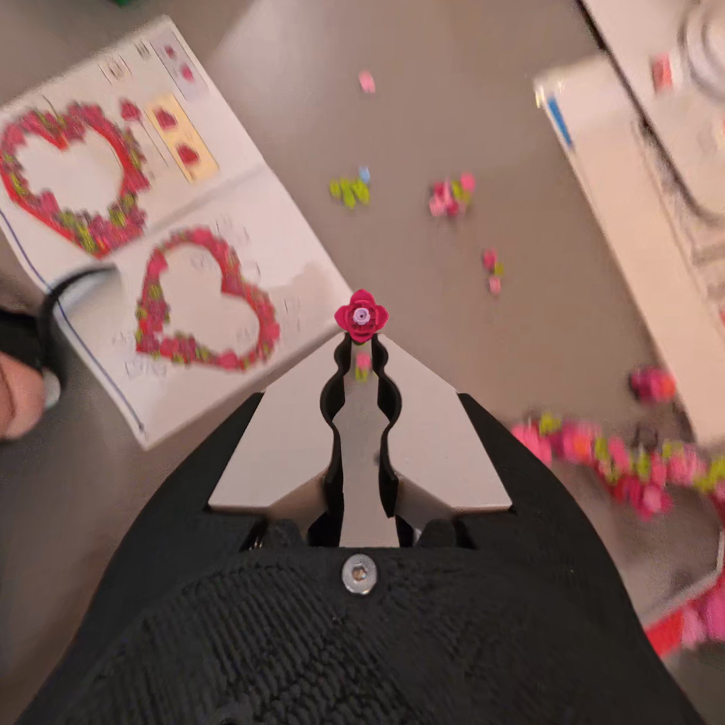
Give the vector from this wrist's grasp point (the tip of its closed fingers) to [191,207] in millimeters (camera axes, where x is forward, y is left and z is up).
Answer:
(53, 116, 92)

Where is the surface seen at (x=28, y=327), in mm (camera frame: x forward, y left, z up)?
(179, 197, 21)

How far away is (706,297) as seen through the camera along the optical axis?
21.1cm

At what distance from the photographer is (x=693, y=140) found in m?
0.213

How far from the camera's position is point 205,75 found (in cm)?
21.2

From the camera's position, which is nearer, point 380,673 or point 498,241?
point 380,673

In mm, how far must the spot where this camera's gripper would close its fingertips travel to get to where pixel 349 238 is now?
92

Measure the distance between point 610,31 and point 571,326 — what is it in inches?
8.45

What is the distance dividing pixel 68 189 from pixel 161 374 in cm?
14.0

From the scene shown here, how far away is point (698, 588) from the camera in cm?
20.1

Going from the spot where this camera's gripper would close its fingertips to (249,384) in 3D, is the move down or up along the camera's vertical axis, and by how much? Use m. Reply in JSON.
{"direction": "down", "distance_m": 0.029}

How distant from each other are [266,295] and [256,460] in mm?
154

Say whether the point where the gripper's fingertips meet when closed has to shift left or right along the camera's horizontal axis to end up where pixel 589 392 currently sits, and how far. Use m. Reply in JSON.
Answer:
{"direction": "right", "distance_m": 0.156}

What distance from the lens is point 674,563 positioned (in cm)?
20.2

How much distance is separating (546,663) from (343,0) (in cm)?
35.2

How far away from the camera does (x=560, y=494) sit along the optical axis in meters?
0.066

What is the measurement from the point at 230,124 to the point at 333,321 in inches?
6.05

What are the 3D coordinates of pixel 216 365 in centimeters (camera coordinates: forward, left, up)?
(20.3, 9.8, -0.2)

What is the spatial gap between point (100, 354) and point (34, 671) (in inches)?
7.90

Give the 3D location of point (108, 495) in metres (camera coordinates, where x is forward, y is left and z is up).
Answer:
(0.197, 0.164, -0.086)

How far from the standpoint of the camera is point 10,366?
15.6 cm

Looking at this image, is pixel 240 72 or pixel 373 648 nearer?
pixel 373 648

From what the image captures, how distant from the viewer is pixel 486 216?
21.3 cm

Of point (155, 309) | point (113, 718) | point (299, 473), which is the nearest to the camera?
point (113, 718)

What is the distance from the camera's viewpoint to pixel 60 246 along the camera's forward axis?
201 mm

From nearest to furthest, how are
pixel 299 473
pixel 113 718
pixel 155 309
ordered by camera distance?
pixel 113 718, pixel 299 473, pixel 155 309

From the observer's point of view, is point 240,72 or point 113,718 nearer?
point 113,718
